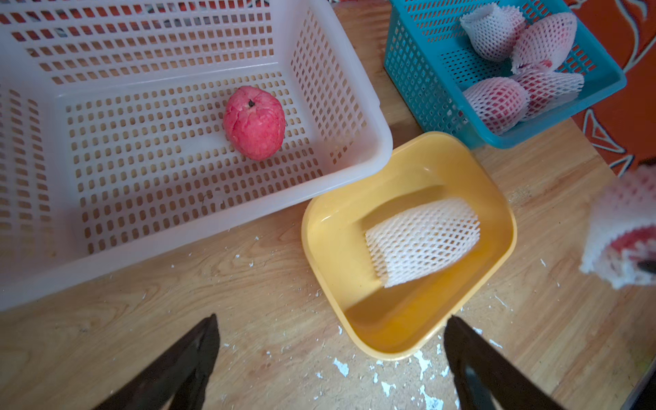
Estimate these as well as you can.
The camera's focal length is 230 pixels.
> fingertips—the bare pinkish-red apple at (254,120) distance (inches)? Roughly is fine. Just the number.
8
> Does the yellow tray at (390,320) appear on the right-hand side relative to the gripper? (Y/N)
Y
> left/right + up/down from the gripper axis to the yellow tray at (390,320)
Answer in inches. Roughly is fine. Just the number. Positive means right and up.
3, -6
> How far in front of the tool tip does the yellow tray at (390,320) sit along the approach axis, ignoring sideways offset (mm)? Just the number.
112
